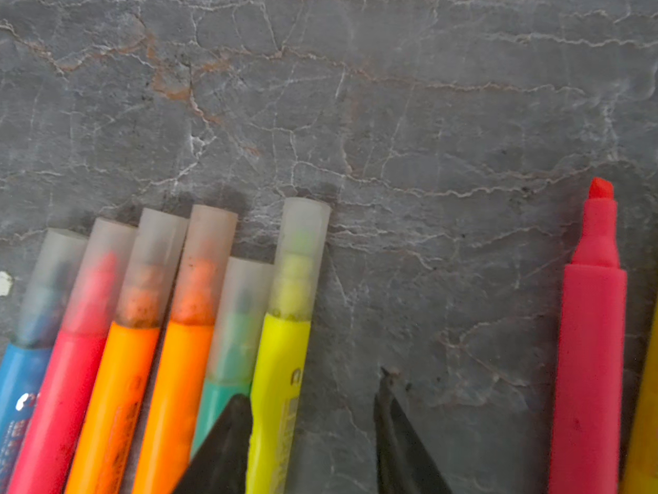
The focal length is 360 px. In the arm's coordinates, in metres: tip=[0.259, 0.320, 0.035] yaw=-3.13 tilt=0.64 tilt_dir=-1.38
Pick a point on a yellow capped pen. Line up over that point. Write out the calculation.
Yellow capped pen: at (278, 401)
Spot straight below the gripper: (314, 387)
Error right in the image ≈ -0.009 m
Error up in the image ≈ 0.000 m
Image right, in the arm's axes = (cos(yaw), sin(yaw)) = (cos(-3.13), sin(-3.13)) = (-1.000, -0.012)
Image up, in the arm's axes = (-sin(yaw), cos(yaw)) = (0.012, -1.000)
Move = error right × image right + error up × image up = -0.009 × (-1.000, -0.012) + 0.000 × (0.012, -1.000) = (0.009, 0.000) m
Target = tip + move = (0.259, 0.320) + (0.009, 0.000) = (0.268, 0.320) m
Distance to move = √(0.009² + 0.000²) = 0.009 m
Lined up before the move (within 0.02 m)? 0.009 < 0.02, so yes
